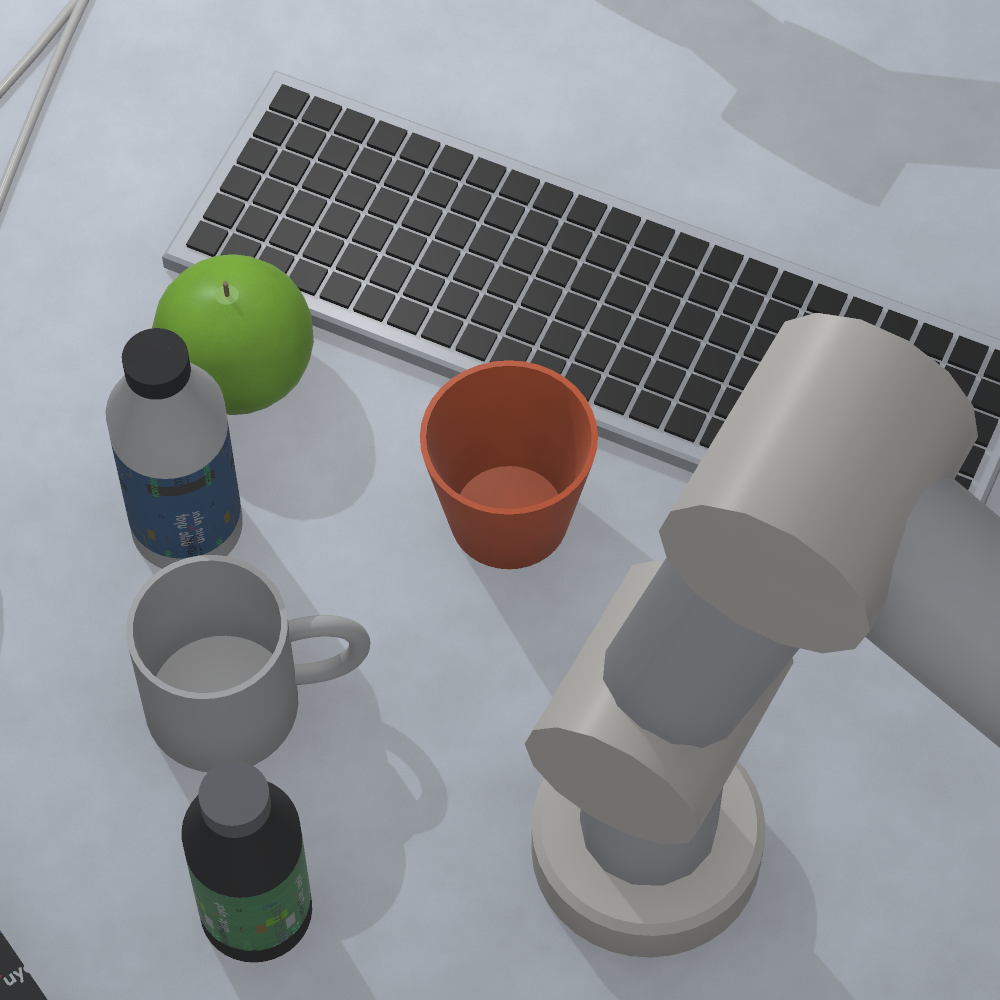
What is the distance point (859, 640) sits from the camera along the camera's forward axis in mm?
1094

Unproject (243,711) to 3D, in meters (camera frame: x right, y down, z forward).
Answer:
(-0.117, 0.097, 1.441)

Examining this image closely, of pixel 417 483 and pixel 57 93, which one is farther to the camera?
pixel 57 93

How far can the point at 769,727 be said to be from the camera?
1.502 m

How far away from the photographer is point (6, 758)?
1.496 meters

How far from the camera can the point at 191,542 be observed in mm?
1518

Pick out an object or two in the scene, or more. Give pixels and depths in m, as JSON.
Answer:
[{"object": "mug", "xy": [220, 649], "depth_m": 1.519}]

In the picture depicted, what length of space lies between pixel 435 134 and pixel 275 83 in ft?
0.299

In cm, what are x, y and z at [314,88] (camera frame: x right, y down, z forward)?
(-9.8, -21.7, 166.8)

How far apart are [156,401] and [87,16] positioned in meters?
0.361

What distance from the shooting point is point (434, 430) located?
1.505 m

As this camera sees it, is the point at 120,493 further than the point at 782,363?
Yes

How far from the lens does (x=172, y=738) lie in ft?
4.825

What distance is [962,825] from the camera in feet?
4.847

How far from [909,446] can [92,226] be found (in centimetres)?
67.3

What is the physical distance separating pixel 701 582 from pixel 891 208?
0.573 m

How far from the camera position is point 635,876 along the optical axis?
1418mm
